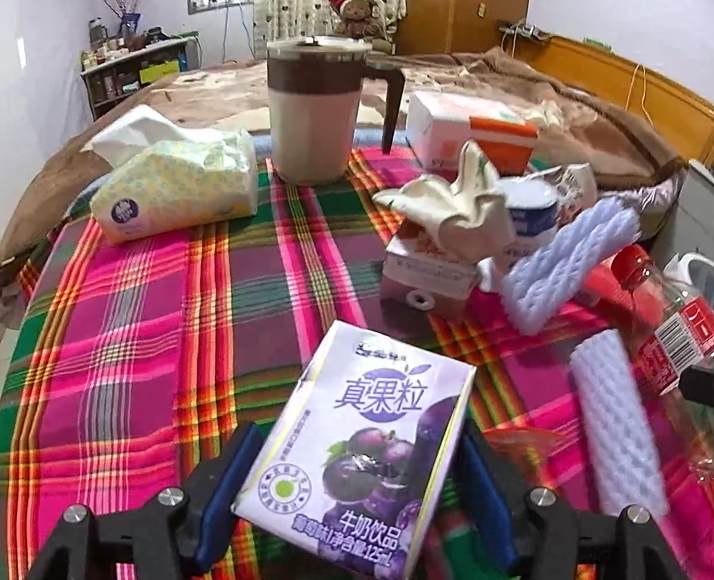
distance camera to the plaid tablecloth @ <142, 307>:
20 centimetres.
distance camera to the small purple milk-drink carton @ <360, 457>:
9 centimetres.
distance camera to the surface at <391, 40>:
214 centimetres.
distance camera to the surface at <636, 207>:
72 centimetres.
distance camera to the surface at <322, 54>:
23 centimetres.
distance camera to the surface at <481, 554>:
11 centimetres.
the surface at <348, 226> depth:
27 centimetres.
